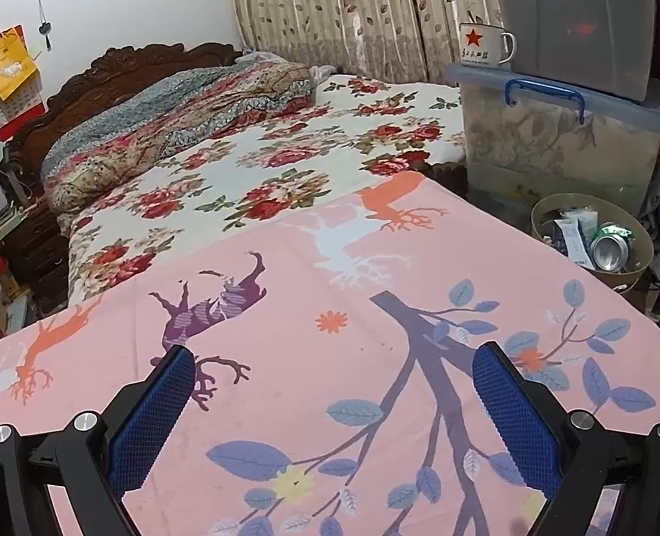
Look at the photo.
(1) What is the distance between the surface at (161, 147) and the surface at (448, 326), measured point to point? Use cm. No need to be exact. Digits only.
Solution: 136
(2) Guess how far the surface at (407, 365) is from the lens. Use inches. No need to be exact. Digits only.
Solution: 12
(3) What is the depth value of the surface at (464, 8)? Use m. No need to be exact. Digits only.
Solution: 0.97
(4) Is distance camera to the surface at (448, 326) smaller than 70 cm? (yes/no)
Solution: yes
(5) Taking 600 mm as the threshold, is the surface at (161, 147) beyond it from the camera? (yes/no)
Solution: yes
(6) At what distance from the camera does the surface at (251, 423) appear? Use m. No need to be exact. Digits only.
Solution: 0.28
